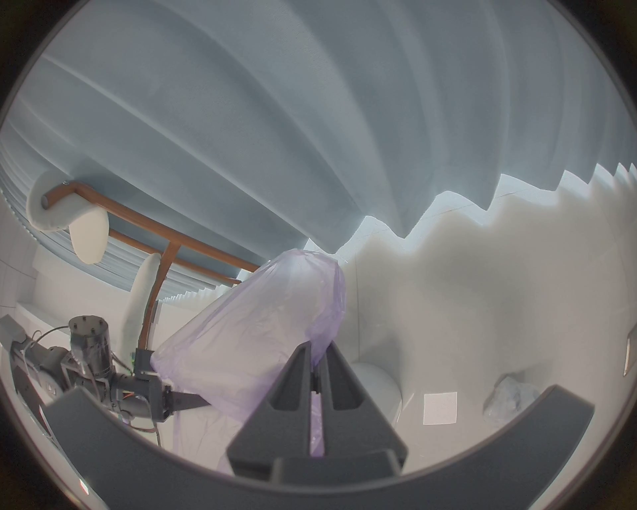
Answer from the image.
viewer distance to the surface at (260,224) - 47 cm
farther one between the surface at (426,395) and the surface at (353,349) - the surface at (353,349)
lens-to-surface at (389,297) distance - 41 cm
the surface at (308,154) camera distance - 31 cm
the surface at (389,297) distance from the surface at (353,349) - 16 cm
the surface at (193,121)-the surface at (315,232) closer to camera - the surface at (193,121)
